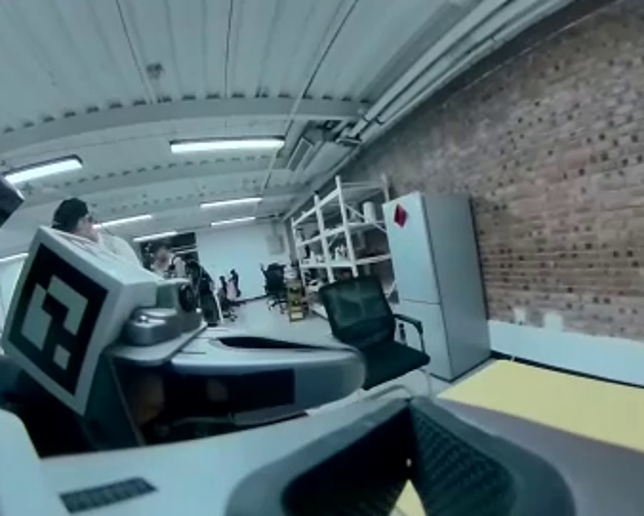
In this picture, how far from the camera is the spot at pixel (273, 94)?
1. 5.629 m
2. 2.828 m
2. 2.828 m
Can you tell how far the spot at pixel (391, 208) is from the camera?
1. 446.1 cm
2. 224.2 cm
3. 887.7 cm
2. 224.2 cm
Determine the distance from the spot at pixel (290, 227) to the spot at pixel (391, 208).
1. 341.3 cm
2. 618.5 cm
1. 341.3 cm
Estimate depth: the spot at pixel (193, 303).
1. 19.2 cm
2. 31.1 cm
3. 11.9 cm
1. 19.2 cm
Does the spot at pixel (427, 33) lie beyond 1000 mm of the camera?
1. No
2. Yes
2. Yes
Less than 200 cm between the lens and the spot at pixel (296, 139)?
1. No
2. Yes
1. No
